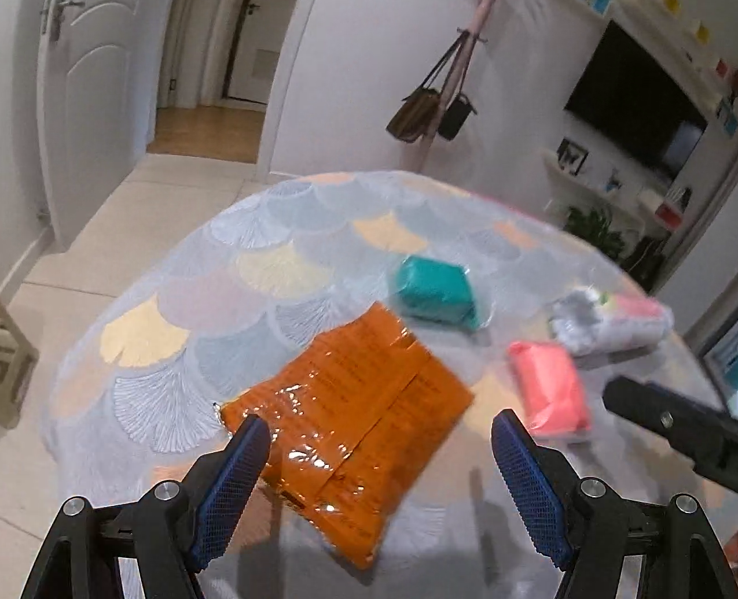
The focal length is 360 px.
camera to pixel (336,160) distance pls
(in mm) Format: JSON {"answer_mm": 1639}
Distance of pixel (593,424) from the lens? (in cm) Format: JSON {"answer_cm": 18.8}
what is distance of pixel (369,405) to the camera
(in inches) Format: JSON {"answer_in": 5.6}
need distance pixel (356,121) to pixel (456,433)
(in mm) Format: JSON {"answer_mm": 1611}
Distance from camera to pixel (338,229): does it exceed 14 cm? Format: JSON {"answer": true}
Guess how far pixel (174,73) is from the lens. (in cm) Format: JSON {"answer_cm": 213.2}
